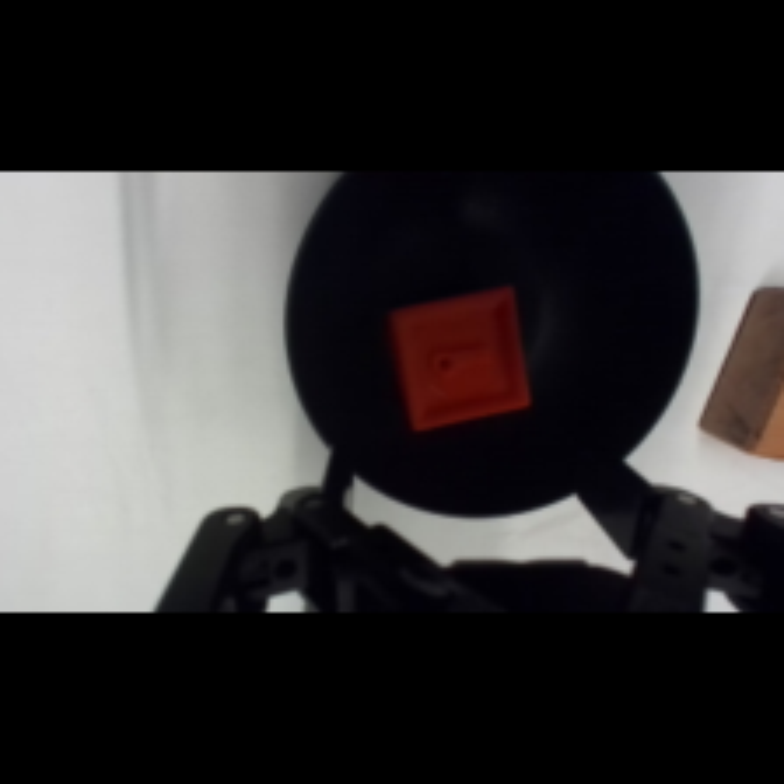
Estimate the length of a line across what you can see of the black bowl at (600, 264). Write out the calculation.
Physical size ≈ 17.7 cm
Edge pixels: (288, 344), (691, 344)
Apparent size = 691 - 288 = 403 px
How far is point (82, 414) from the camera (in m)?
0.240
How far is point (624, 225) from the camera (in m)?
0.191
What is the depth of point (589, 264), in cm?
21.4
